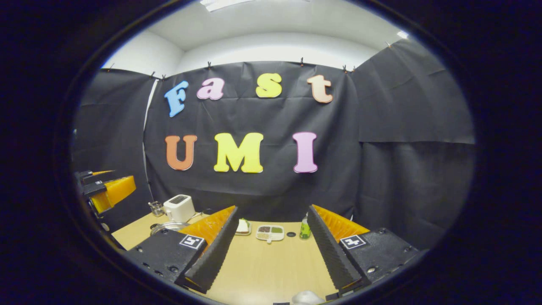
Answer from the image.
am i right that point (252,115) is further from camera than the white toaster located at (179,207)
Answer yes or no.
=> yes
